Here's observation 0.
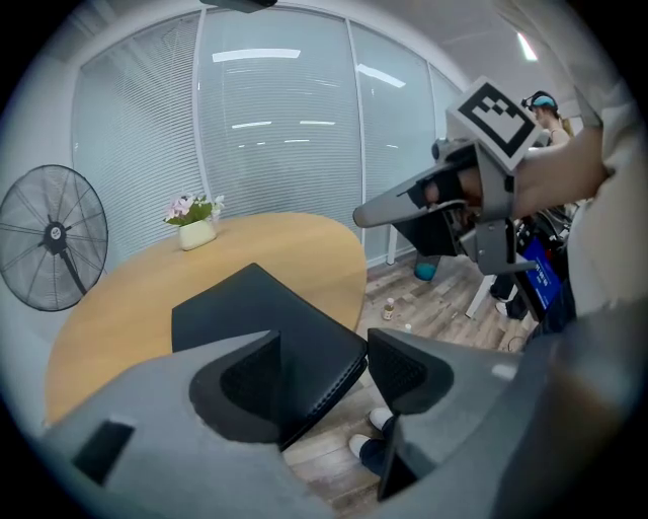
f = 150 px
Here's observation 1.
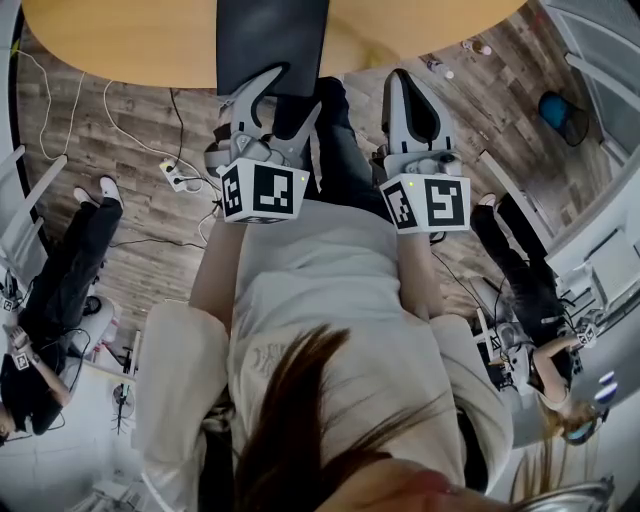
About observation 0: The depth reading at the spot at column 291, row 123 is 0.784 meters.
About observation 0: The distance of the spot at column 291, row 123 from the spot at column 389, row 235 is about 1.348 meters.
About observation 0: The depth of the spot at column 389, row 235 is 1.553 meters.
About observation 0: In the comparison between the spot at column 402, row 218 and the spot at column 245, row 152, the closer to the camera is the spot at column 402, row 218.
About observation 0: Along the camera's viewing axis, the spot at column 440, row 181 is 0.096 meters out.
